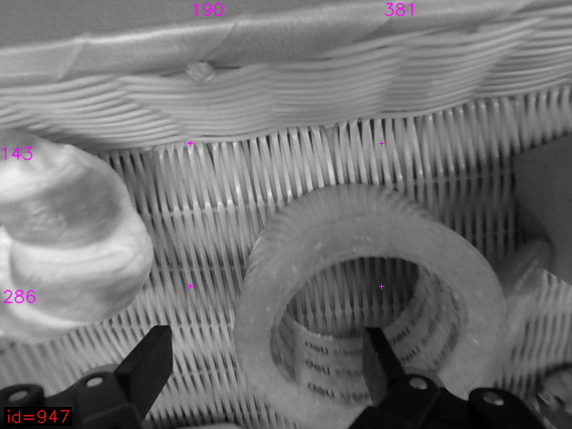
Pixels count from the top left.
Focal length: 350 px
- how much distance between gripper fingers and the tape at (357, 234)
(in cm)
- The gap is 7.4 cm.
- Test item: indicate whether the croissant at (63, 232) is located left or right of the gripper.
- Looks like left.
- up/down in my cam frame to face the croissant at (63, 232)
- Camera frame says up.
